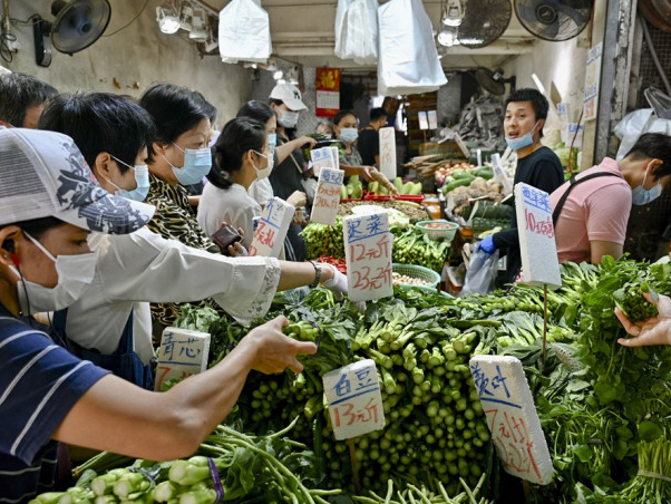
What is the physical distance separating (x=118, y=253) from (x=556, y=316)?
186 cm

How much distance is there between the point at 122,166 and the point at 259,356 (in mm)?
987

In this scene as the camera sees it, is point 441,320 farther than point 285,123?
No

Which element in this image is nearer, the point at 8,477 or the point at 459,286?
the point at 8,477

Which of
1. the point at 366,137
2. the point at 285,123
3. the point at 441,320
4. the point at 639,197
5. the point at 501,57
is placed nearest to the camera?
the point at 441,320

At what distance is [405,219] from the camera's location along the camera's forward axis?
4.98 meters

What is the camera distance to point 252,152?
3.23 m

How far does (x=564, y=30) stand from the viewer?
5487 millimetres

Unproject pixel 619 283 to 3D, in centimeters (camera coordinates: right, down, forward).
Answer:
(88, 10, 150)

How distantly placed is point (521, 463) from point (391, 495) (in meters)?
0.45

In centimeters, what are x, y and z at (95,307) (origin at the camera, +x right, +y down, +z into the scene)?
(-83, 19, 168)

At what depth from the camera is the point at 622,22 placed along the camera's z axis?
15.6ft

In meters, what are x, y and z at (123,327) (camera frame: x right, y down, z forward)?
(-0.77, 0.27, 1.75)

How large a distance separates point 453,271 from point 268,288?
4087 millimetres

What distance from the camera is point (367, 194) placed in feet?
20.4

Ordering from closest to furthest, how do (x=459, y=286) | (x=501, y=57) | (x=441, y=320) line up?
(x=441, y=320), (x=459, y=286), (x=501, y=57)

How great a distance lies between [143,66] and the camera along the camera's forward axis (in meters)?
8.05

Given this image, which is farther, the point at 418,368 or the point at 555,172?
the point at 555,172

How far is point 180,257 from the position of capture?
5.83 feet

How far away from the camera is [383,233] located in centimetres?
201

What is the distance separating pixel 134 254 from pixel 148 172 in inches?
36.4

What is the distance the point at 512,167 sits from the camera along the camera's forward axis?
25.0 ft

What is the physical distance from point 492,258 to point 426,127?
9331 millimetres
